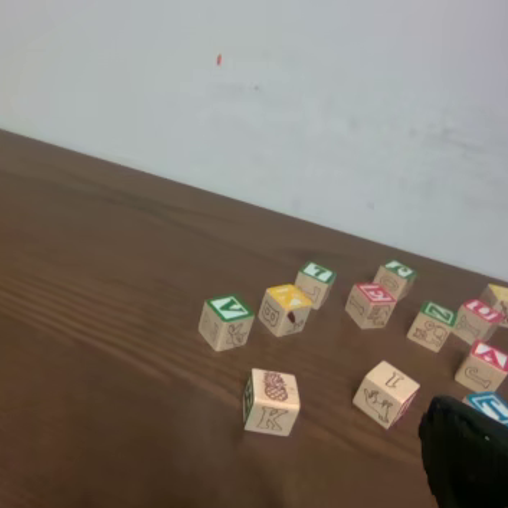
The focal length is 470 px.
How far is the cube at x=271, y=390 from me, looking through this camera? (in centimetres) 30.0
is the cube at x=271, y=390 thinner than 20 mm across No.
